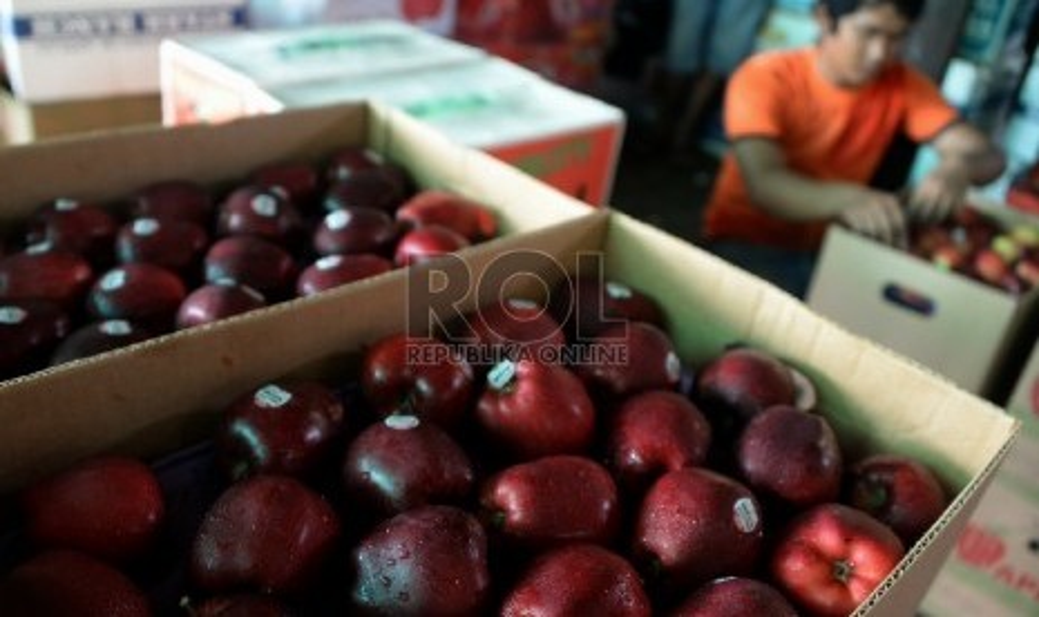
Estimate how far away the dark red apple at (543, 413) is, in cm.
85.4
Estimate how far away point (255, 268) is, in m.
1.073
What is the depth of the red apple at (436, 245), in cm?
112.7
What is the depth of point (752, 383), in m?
0.956
